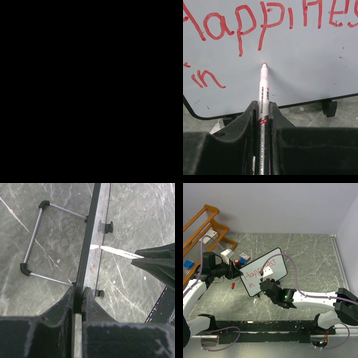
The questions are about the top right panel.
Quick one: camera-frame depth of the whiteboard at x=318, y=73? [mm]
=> It's about 208 mm away.
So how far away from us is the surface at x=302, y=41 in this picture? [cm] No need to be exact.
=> About 17 cm.
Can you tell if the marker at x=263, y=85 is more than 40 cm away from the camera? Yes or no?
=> no
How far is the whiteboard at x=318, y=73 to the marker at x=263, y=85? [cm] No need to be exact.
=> Roughly 9 cm.
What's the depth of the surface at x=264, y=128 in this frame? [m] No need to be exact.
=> Close to 0.12 m.
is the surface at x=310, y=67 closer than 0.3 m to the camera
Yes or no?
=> yes
